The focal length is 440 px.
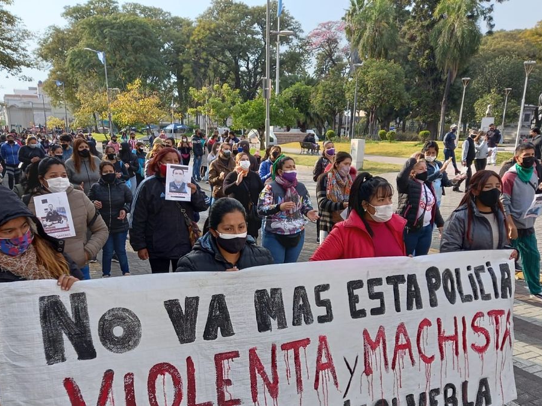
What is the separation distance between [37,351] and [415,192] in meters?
4.18

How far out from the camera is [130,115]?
3461 centimetres

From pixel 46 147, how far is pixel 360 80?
27646mm

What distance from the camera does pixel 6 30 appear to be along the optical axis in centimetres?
1922

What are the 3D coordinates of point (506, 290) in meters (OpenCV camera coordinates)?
(1.73, 0.64, 3.23)

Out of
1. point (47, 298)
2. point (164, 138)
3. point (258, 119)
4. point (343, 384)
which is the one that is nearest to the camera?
point (47, 298)

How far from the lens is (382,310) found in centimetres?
283

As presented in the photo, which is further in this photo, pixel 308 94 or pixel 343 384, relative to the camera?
pixel 308 94

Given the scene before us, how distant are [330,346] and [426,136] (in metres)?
34.7

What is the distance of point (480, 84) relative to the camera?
46288 mm

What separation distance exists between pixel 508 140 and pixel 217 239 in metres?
52.3

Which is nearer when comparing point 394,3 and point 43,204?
point 43,204

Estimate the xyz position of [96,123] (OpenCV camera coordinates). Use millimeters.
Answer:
(-21061, -9564, 51971)

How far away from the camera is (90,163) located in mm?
6080

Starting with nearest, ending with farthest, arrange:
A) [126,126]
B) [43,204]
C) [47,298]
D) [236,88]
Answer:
[47,298] < [43,204] < [126,126] < [236,88]

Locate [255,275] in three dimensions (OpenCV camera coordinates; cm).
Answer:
(-10, 43, 258)

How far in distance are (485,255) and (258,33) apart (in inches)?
2227

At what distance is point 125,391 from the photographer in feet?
7.34

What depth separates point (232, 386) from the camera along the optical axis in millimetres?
2433

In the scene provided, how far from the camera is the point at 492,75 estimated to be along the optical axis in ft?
151

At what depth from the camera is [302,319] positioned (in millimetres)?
2632

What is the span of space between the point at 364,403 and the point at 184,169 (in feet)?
8.26

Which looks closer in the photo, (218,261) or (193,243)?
(218,261)
